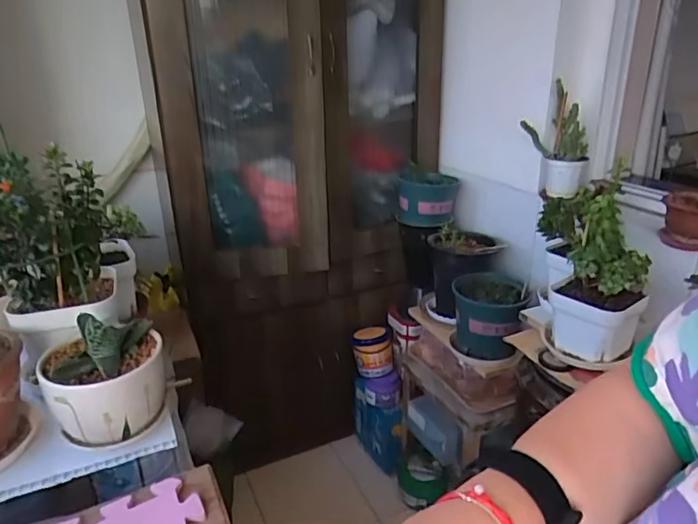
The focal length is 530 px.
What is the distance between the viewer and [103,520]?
59.7 cm

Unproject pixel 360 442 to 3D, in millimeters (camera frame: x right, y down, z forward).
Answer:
(42, 639, 1873)

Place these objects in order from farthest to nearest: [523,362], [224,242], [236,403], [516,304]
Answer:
1. [236,403]
2. [224,242]
3. [516,304]
4. [523,362]

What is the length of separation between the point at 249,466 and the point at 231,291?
0.641 meters

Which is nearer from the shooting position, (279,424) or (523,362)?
(523,362)

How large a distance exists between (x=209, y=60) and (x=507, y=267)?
920mm

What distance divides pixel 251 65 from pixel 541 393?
3.488ft

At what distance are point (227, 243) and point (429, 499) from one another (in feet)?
3.274

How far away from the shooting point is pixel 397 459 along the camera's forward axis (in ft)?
5.555

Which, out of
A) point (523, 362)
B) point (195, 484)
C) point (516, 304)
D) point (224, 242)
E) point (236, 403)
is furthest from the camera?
point (236, 403)

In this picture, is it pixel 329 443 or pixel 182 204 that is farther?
pixel 329 443

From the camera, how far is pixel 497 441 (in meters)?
1.551

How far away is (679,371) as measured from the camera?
30.5 centimetres

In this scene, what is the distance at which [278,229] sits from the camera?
1534 millimetres

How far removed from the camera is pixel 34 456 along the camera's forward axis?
633 millimetres

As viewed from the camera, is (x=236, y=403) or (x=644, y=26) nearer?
(x=644, y=26)

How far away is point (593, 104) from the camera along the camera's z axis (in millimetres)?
1336

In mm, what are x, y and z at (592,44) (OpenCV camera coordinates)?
(593, -530, 1287)

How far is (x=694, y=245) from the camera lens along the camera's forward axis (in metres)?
1.013

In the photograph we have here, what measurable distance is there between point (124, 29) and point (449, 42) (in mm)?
1056

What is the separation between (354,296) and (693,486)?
4.952 ft

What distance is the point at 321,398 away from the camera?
6.076 feet

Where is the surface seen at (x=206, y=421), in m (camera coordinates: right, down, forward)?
(-0.412, 0.463, 1.530)
